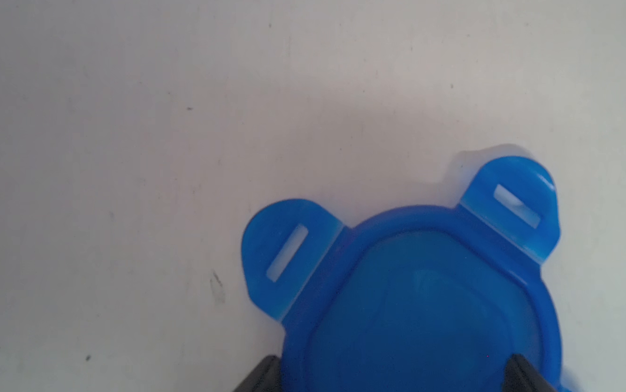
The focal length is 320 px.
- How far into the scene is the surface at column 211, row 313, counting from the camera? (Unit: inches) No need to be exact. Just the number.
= 4
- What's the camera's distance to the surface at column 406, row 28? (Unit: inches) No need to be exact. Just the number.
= 4
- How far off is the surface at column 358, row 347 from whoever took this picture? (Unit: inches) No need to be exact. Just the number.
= 3
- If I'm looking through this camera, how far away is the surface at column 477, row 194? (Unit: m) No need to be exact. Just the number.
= 0.09
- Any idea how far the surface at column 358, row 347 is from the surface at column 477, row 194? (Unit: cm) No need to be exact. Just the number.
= 5
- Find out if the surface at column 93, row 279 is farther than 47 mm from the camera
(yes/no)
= Yes
